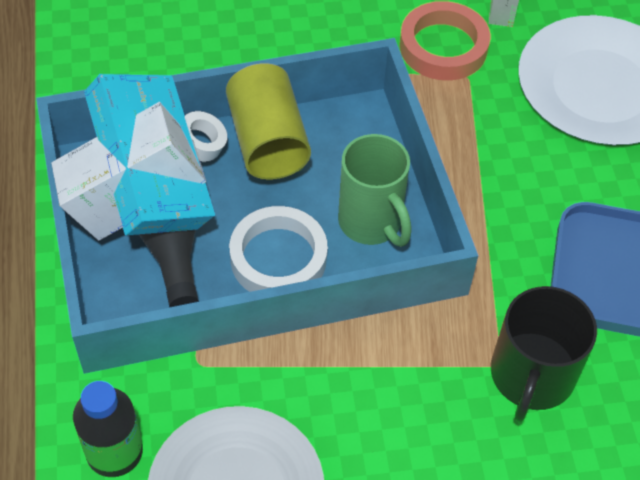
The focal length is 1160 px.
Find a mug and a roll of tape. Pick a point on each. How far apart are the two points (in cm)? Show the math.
Mug: pixel (371, 204), depth: about 117.8 cm
Roll of tape: pixel (211, 130), depth: about 127.4 cm
Gap in the image plane: about 19.0 cm
Depth gap = 127.4 - 117.8 = 9.6 cm
Straight-line distance = sqrt(gap in the image plane^2 + depth gap^2) = sqrt(19.0^2 + 9.6^2) = 21.3 cm
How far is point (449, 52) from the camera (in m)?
1.401
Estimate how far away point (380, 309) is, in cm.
119.0
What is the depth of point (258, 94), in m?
1.223
